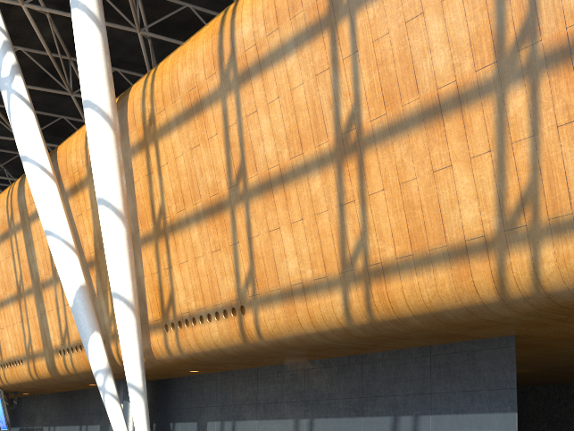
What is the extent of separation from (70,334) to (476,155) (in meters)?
12.7

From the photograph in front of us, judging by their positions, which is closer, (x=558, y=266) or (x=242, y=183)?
(x=558, y=266)

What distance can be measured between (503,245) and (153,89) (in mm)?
7948

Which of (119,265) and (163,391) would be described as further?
(163,391)

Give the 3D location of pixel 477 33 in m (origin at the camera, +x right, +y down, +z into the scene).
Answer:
(2.01, -1.89, 8.58)

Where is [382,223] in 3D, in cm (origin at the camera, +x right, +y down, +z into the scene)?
(119, 9, 991)

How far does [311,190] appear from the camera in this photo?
1100 centimetres

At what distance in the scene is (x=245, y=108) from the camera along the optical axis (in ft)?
39.8

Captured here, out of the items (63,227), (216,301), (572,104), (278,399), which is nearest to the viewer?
(572,104)

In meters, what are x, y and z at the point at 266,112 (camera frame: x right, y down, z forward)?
(-0.28, -1.44, 11.71)

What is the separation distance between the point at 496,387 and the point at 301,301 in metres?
3.04

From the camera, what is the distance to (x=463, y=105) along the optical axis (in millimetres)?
8768

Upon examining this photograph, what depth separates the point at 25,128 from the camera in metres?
17.8

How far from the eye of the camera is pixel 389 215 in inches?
386

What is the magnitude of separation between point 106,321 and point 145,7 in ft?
59.5

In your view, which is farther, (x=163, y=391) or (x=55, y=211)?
(x=163, y=391)

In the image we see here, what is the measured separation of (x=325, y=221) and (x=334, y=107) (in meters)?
1.48

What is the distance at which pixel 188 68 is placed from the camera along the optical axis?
13.3 m

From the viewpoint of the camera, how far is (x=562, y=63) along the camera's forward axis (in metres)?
7.75

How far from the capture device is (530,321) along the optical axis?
9.22 m

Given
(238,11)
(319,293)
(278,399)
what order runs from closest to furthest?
(319,293) < (238,11) < (278,399)

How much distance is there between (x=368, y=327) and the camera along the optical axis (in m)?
10.5

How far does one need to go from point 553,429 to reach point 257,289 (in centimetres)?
1325
